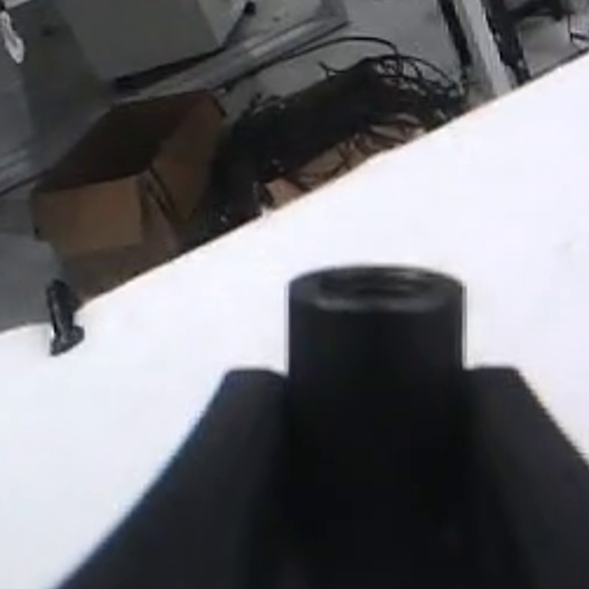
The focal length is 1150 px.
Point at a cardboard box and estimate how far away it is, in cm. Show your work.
Pixel: (116, 205)
Edges: (62, 262), (216, 108)
Span in the image = sqrt((216 - 62)**2 + (262 - 108)**2) = 218 px
True span ~ 40.5 cm
Distance from the camera = focal length * true span / span in the image = 1150 * 40.5 / 218 = 213.6 cm
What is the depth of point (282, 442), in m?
0.10
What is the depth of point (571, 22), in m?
2.46
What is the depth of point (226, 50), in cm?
298.8
